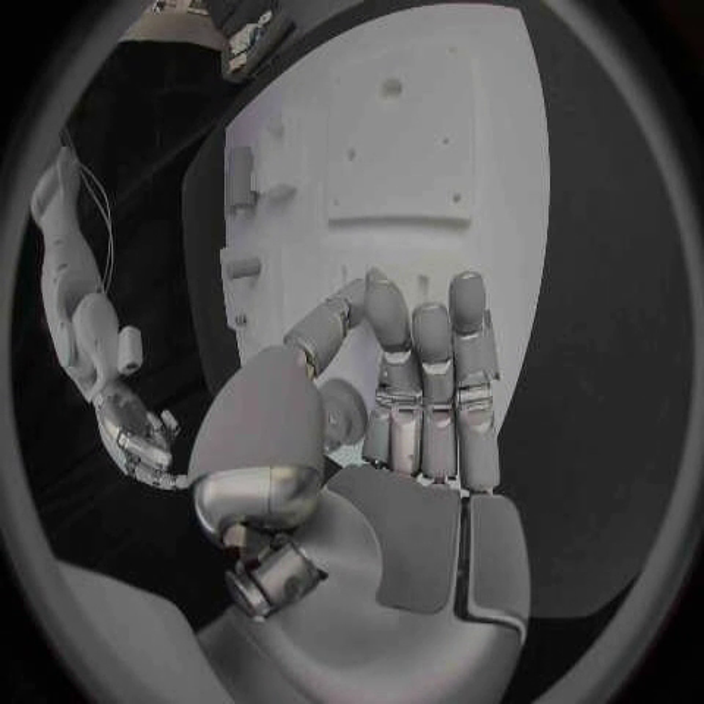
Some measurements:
- Any idea how far the surface at x=511, y=282 is from the surface at x=465, y=189 (cm)?
= 5.5
- Out of the surface at x=311, y=301 and the surface at x=379, y=169, which one is the farther away?
= surface at x=311, y=301
- Give me the depth of the surface at x=505, y=339. (in cm)
= 11.1
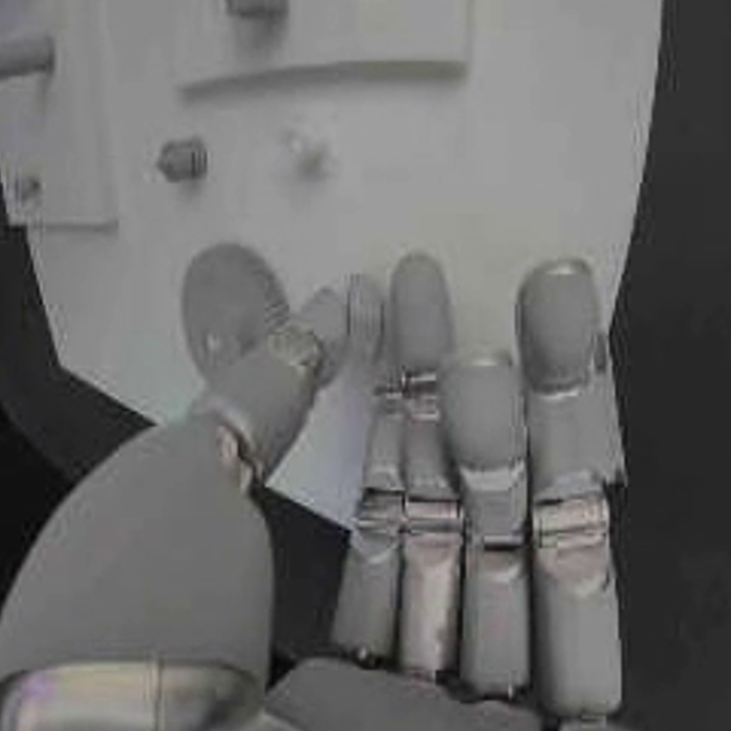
- Any idea how far the surface at x=41, y=156 is from the surface at x=598, y=50 (cm)?
= 26.9
- Out of the surface at x=635, y=595 and the surface at x=80, y=461, which one is the farther away?
= surface at x=80, y=461
- Give me the depth of the surface at x=598, y=50. (in cm)
= 9.4
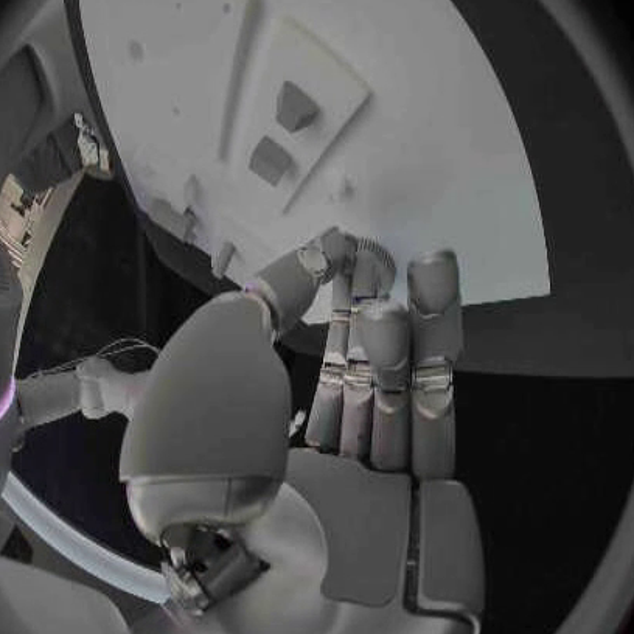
- Any idea how far the surface at x=165, y=165 is from the surface at x=207, y=118 (cm)?
= 8.7
- Out of the surface at x=159, y=219 and the surface at x=153, y=167, which one is the farther away?
= surface at x=159, y=219
- Give me the depth of the surface at x=207, y=118. (in cm)
= 11.1
